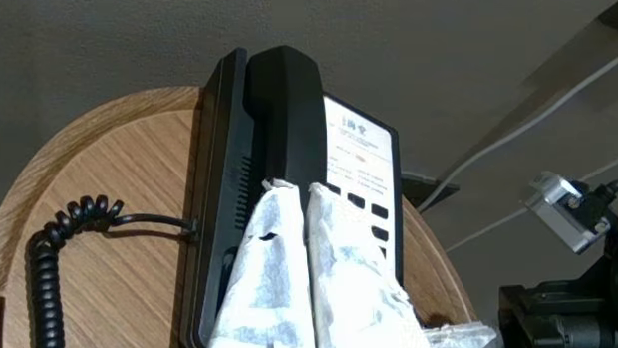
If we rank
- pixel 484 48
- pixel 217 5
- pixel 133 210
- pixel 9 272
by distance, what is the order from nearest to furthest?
1. pixel 9 272
2. pixel 133 210
3. pixel 217 5
4. pixel 484 48

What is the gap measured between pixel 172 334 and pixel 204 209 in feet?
0.252

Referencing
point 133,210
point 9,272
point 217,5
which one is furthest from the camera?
point 217,5

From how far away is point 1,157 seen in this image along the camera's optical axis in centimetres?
64.5

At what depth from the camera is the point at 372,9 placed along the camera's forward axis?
59.9cm

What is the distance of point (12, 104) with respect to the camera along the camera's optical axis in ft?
1.898

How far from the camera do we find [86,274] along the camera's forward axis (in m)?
0.352

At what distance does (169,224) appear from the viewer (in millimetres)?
404

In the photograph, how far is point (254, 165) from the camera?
1.317 feet

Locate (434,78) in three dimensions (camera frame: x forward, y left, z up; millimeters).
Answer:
(726, -131, 101)

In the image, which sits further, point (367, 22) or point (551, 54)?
point (551, 54)

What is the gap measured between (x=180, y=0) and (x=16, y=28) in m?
0.132

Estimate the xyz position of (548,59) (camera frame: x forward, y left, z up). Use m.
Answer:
(0.750, -0.258, 0.123)

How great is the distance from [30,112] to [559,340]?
48.7cm

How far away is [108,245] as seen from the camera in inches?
14.54

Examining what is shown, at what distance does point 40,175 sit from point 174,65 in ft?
0.839

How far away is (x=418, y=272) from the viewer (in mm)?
550

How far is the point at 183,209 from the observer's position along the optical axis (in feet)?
1.368

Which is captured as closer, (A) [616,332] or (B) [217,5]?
(A) [616,332]

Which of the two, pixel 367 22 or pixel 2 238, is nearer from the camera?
pixel 2 238

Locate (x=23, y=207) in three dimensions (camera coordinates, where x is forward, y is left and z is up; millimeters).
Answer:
(345, 158, -18)

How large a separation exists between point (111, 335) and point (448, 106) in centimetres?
54.5

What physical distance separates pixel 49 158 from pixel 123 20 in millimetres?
192
